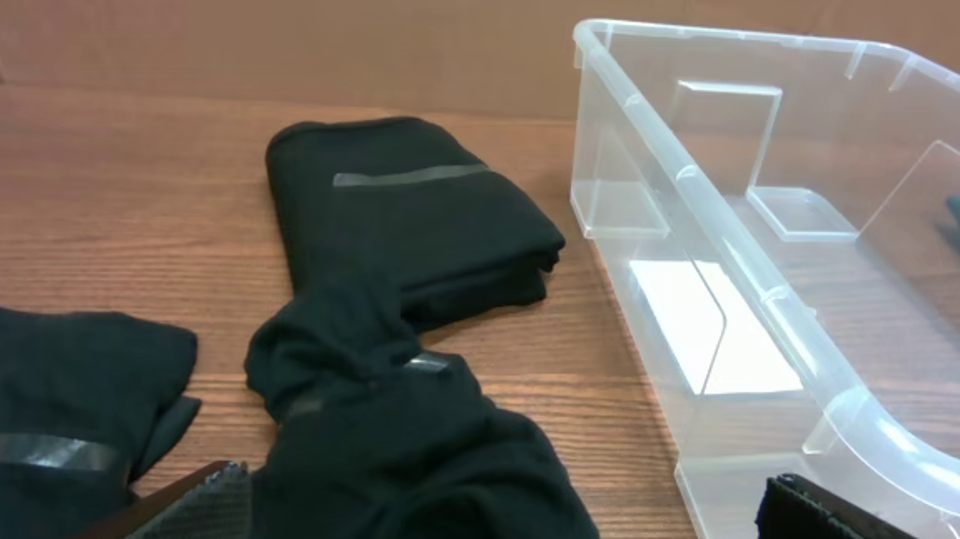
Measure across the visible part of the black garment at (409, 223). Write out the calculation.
True size ≈ 16.9 cm
Opposite edges: (283, 232), (543, 215)
Apparent size = √((543 − 283)² + (232 − 215)²) = 261 px
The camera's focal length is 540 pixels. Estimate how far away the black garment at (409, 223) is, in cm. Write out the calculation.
Distance from the camera = focal length × true size ÷ apparent size = 540 × 16.9 ÷ 261 = 35.0 cm
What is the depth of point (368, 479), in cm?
19.3
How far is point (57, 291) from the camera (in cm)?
32.5
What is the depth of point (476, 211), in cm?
35.0
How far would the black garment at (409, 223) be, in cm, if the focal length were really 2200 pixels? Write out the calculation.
Distance from the camera = focal length × true size ÷ apparent size = 2200 × 16.9 ÷ 261 = 142.5 cm
